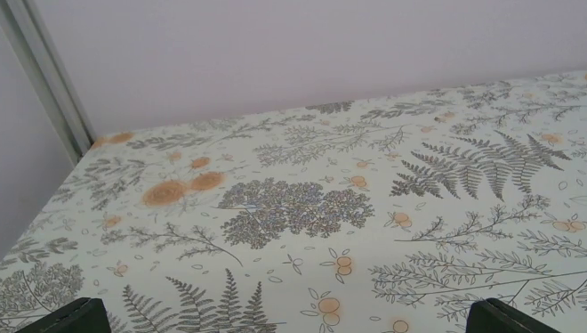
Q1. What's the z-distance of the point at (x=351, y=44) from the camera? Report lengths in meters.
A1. About 0.457 meters.

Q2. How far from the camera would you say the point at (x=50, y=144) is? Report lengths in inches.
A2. About 17.8 inches.

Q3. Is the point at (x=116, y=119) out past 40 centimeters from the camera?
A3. Yes.

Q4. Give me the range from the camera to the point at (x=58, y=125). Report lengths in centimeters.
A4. About 46.6 centimeters.

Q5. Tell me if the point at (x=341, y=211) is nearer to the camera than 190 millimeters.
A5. No.

